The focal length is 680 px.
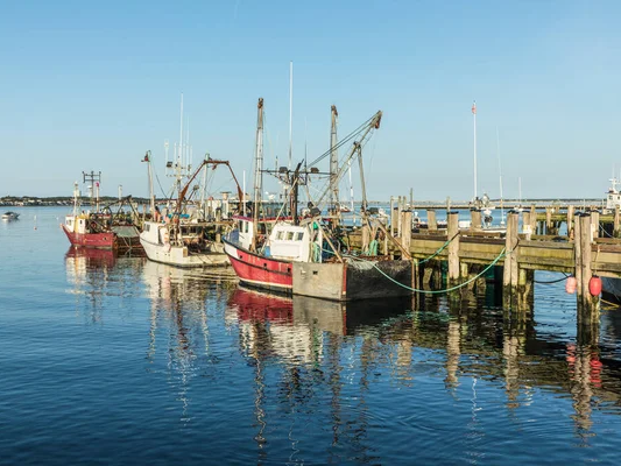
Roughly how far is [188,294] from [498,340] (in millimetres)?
23430

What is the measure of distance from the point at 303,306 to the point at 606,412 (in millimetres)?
21563

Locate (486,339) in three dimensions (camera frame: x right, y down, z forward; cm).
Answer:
(772, 468, 2977)

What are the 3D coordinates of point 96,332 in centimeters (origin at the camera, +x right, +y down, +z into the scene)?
(-1019, 473, 3216)

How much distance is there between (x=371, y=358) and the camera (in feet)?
88.1

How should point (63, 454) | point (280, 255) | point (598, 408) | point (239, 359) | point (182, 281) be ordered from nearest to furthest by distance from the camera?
point (63, 454)
point (598, 408)
point (239, 359)
point (280, 255)
point (182, 281)

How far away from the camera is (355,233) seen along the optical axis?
51384 mm

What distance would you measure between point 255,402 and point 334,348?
846 cm

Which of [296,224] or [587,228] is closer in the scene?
[587,228]

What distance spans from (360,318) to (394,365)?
33.3 ft

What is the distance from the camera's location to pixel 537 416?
19267 mm

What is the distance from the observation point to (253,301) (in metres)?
42.2

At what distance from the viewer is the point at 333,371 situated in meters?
24.8

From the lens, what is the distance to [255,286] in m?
46.4

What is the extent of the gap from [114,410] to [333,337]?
13193 mm

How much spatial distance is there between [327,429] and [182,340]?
13397 millimetres

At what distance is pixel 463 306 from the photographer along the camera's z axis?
123 feet

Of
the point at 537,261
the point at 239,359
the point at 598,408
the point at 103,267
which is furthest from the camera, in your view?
the point at 103,267

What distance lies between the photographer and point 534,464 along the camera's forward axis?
52.7 ft

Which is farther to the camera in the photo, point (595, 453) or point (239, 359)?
point (239, 359)

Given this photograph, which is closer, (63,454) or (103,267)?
(63,454)

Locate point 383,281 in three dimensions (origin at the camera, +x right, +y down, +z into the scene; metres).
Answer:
(4.33, 2.85, 39.95)

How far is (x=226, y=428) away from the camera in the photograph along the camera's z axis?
18.6 metres
